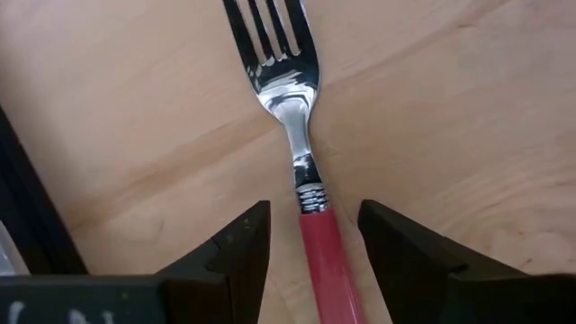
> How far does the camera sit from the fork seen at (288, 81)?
Depth: 10.1 centimetres.
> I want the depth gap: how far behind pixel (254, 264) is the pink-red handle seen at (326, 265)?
Roughly 2.5 centimetres farther from the camera.
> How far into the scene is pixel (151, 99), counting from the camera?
Somewhere near 11.1 centimetres.
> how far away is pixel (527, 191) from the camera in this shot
Its depth is about 9.3 centimetres.
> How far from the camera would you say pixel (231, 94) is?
It's about 10.6 centimetres away.
